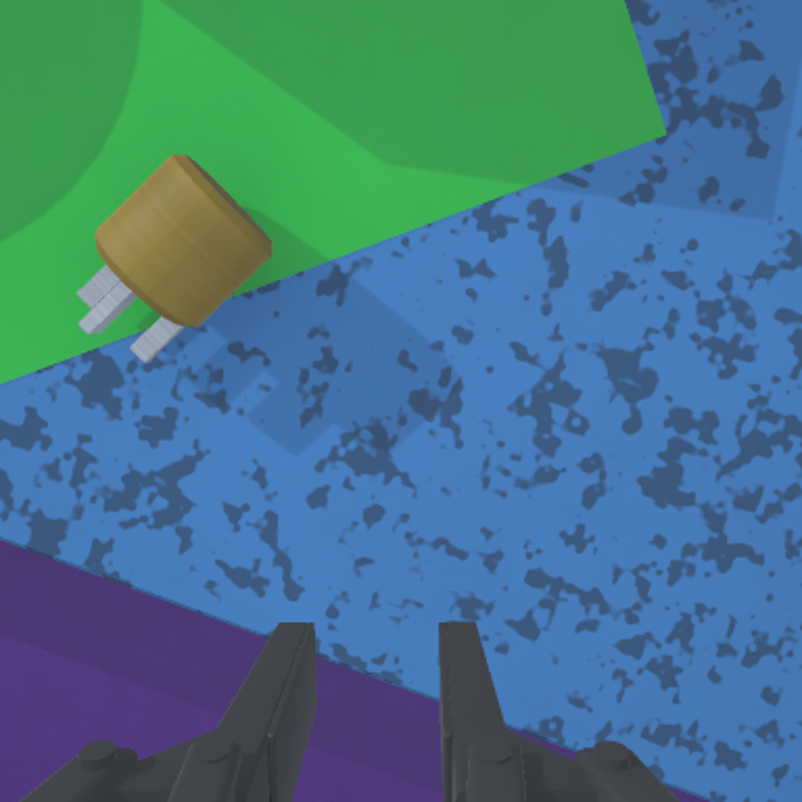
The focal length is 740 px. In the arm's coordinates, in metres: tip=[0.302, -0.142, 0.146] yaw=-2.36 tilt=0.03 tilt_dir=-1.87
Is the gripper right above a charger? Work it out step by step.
Charger: at (172, 253)
Going straight down, the gripper lands at: (387, 527)
Offset right in the image ≈ -0.053 m
Offset up in the image ≈ 0.085 m
Image right, in the arm's axes = (cos(yaw), sin(yaw)) = (cos(-2.36), sin(-2.36)) = (-0.710, -0.704)
Image up, in the arm's axes = (-sin(yaw), cos(yaw)) = (0.704, -0.710)
Move = offset right × image right + offset up × image up = -0.053 × (-0.710, -0.704) + 0.085 × (0.704, -0.710) = (0.097, -0.023) m
Goal = tip + move = (0.302, -0.142) + (0.097, -0.023) = (0.399, -0.165) m
Distance to move = √(0.097² + (-0.023)²) = 0.100 m
Lined up (within 0.02 m)? 0.100 ≥ 0.02, so no
